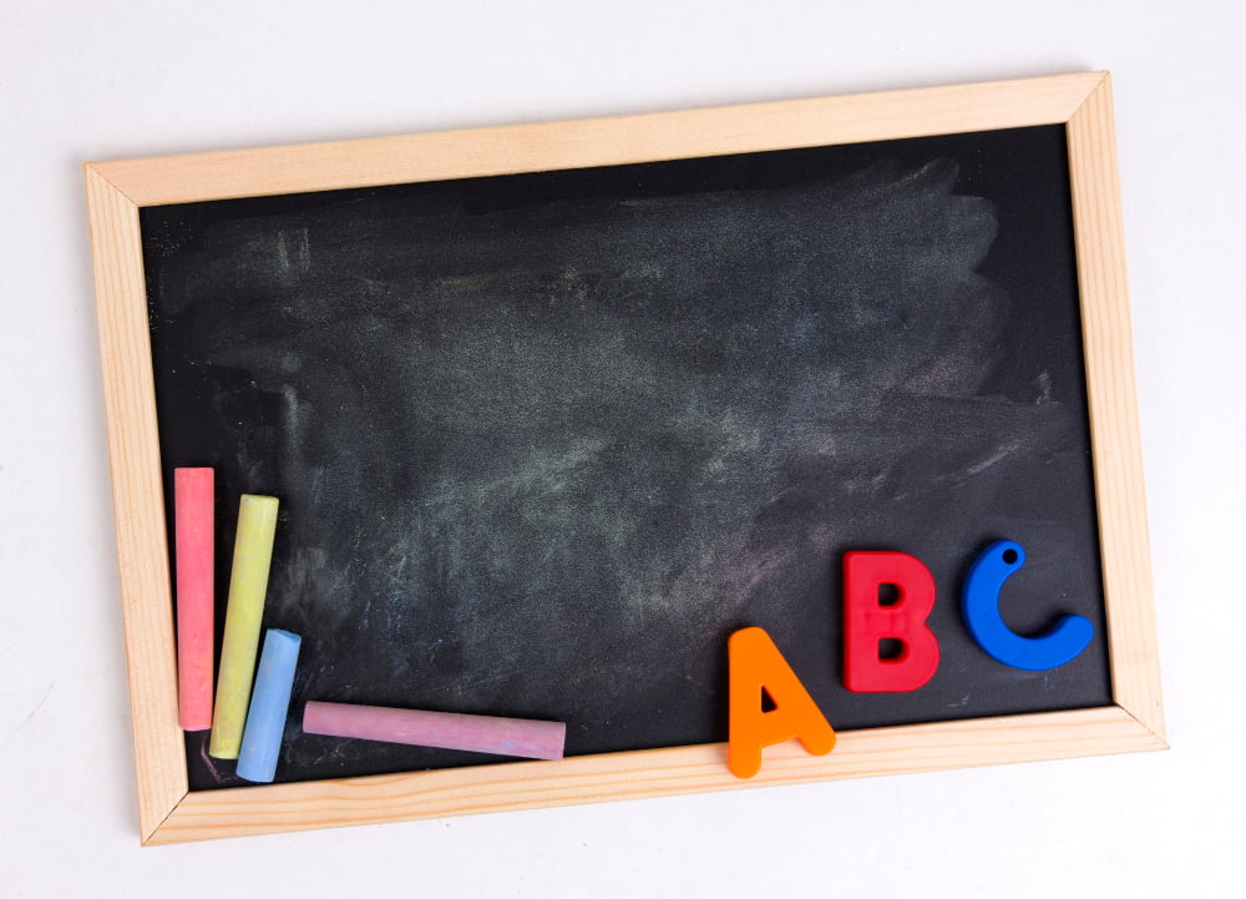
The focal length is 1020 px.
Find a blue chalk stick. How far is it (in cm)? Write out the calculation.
Location: (268, 707)
Edge pixels: (254, 781), (284, 631)
Apparent size = √((284 - 254)² + (781 - 631)²) = 153 px
Physical size ≈ 4.5 cm
Distance = focal length · physical size / apparent size = 1020 · 4.5 / 153 = 30.0 cm
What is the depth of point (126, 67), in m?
0.31
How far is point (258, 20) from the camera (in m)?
0.31
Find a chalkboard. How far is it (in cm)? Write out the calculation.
Location: (642, 428)
Edge pixels: (163, 458), (1128, 398)
Apparent size = √((1128 - 163)² + (458 - 398)²) = 967 px
Physical size ≈ 29.1 cm
Distance = focal length · physical size / apparent size = 1020 · 29.1 / 967 = 30.7 cm
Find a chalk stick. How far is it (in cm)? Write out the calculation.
Location: (243, 621)
Edge pixels: (223, 756), (261, 496)
Apparent size = √((261 - 223)² + (756 - 496)²) = 263 px
Physical size ≈ 7.7 cm
Distance = focal length · physical size / apparent size = 1020 · 7.7 / 263 = 29.9 cm
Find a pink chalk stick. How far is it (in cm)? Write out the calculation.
Location: (193, 594)
Edge pixels: (193, 469), (196, 728)
Apparent size = √((196 - 193)² + (728 - 469)²) = 259 px
Physical size ≈ 7.6 cm
Distance = focal length · physical size / apparent size = 1020 · 7.6 / 259 = 29.9 cm
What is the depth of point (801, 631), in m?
0.31
